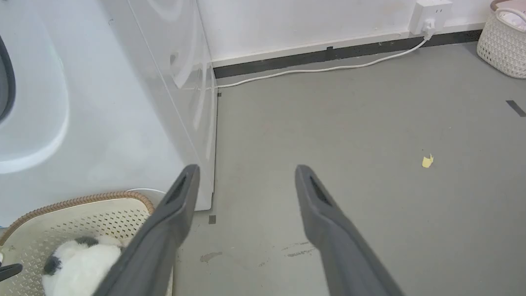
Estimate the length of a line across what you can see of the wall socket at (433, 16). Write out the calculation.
Real span ≈ 11.1 cm
Endpoints: (412, 16), (449, 16)
Span in the image = 449 - 412 = 37 px
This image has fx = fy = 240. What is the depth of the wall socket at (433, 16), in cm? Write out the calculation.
Depth = focal length * real span / span in the image = 240 * 11.1 / 37 = 72.0 cm
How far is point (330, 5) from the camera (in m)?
0.692
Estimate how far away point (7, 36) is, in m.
0.245
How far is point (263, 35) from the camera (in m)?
0.749
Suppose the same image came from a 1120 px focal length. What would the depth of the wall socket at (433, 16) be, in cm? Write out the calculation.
Depth = focal length * real span / span in the image = 1120 * 11.1 / 37 = 336.0 cm
